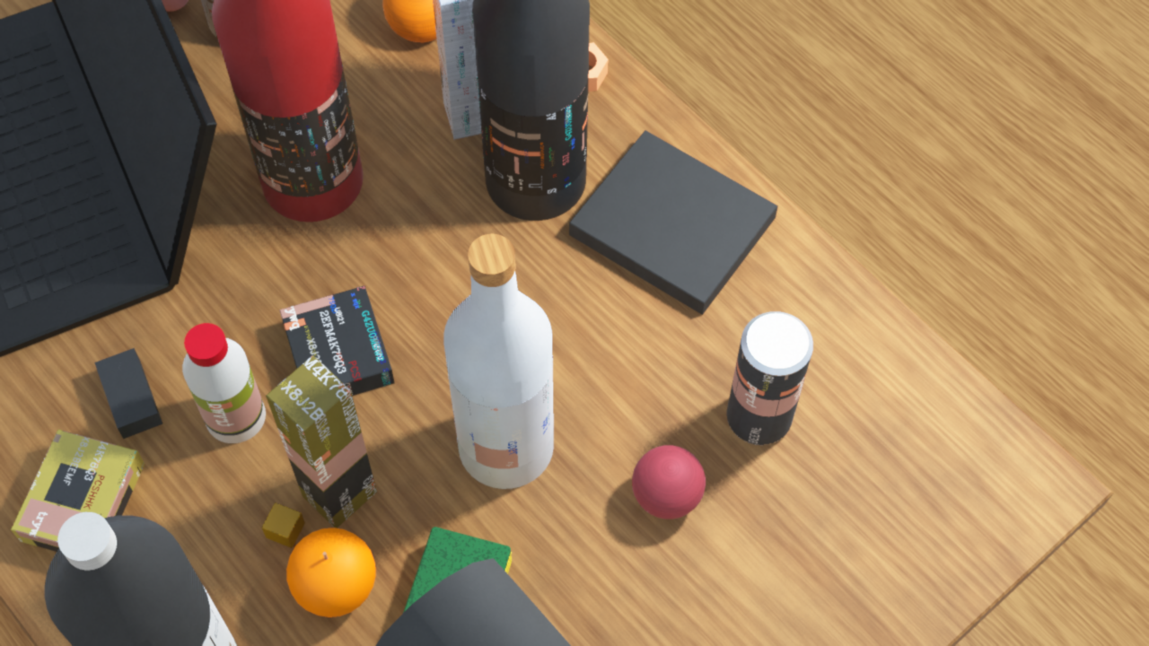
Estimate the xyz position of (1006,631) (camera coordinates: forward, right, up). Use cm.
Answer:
(211.8, 54.5, -38.8)

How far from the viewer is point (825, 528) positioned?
131.0 centimetres

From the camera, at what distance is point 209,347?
1234 millimetres

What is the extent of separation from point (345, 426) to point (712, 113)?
4.595ft

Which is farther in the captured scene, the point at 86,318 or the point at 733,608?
the point at 86,318

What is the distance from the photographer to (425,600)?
27.54 inches

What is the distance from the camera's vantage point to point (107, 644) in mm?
1020

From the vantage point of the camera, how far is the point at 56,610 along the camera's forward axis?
3.357 feet

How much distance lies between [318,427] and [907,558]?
0.469 meters

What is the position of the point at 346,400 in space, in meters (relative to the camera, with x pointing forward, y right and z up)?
(1.165, -0.158, -0.054)

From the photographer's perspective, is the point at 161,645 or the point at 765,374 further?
the point at 765,374

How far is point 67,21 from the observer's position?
1.503 m

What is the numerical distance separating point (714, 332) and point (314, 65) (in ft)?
1.283

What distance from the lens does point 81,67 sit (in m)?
1.495

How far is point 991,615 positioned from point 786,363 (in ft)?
3.388

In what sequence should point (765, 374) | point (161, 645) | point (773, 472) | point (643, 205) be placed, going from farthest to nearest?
point (643, 205), point (773, 472), point (765, 374), point (161, 645)

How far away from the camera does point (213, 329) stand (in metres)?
1.241
